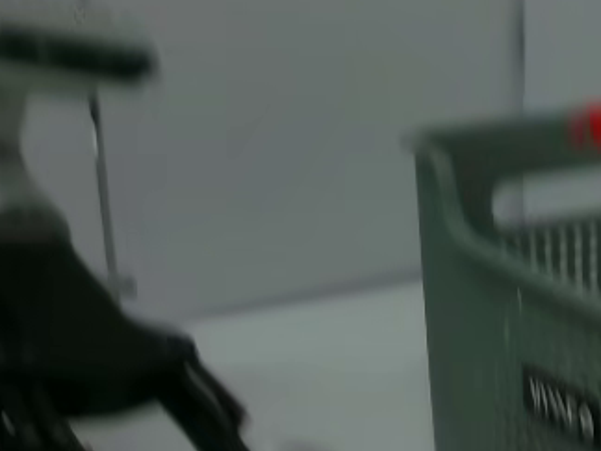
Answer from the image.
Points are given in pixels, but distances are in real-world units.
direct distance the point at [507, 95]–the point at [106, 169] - 35 cm
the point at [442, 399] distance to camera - 59 cm
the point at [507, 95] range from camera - 96 cm
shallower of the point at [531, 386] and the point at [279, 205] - The point at [531, 386]
